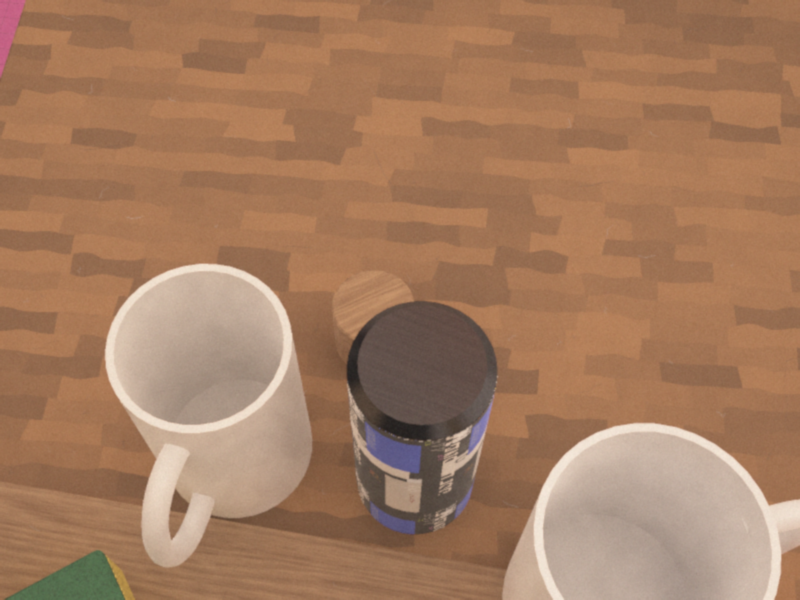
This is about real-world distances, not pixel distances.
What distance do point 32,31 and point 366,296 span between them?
27.5cm

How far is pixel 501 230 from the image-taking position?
1.781ft

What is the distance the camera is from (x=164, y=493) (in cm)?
38.0

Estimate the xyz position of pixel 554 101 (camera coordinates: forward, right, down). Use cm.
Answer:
(58.1, 8.6, -11.0)

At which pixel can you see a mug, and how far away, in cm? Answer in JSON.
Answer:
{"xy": [205, 375], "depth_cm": 48.5}

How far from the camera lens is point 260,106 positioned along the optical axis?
1.896 feet

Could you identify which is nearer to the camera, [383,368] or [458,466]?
[383,368]

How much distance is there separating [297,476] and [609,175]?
9.16 inches

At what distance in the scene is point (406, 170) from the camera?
1.835 ft

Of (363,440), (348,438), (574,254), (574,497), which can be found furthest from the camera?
(574,254)

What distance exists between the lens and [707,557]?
420mm

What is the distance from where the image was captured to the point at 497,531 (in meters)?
0.47

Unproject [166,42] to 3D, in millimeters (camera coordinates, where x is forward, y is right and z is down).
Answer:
(598, -134, -148)

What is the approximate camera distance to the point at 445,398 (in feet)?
1.17

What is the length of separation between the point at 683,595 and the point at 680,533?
3.4 centimetres

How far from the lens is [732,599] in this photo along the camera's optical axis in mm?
388

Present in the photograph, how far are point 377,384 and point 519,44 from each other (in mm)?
308
